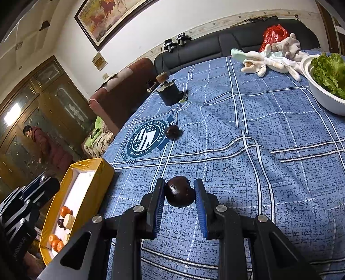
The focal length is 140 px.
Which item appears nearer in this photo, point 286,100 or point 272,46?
point 286,100

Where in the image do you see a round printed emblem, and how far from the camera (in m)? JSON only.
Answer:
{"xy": [145, 139], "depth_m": 0.320}

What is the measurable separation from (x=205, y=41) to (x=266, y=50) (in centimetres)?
109.8

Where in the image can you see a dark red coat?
(48,147)

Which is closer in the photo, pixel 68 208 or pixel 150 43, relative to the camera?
pixel 68 208

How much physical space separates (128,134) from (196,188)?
31.9 cm

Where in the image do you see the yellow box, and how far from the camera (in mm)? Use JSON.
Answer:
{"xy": [103, 172], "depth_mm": 249}

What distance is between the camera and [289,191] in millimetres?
86

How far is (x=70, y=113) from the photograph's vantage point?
2.42 meters

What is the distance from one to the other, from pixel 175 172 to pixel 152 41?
180.5 cm

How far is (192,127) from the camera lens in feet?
0.83

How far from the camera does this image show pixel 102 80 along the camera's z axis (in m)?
2.24

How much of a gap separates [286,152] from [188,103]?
237mm

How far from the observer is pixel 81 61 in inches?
77.62

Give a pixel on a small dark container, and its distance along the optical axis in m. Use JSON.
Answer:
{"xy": [169, 93], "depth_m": 0.366}

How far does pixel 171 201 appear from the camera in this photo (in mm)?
103

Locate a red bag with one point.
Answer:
(274, 36)

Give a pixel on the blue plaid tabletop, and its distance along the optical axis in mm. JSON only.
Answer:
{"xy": [254, 149], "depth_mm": 134}

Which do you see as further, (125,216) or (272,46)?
(272,46)

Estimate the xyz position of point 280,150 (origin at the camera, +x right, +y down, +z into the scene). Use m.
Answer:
(0.134, 0.012, 0.134)

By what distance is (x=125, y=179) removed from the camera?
0.827 feet

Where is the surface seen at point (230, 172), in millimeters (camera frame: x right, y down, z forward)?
(72, 40, 157)

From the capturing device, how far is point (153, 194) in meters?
0.09
